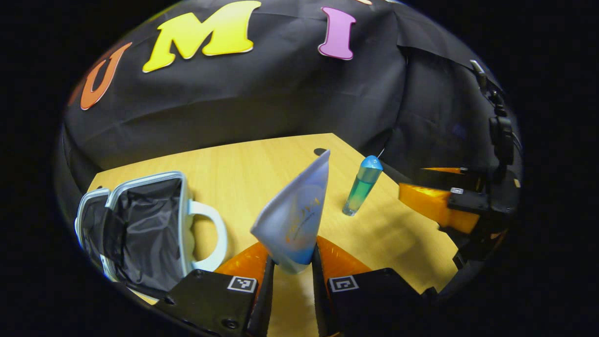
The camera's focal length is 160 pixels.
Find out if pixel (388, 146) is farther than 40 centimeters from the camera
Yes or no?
yes
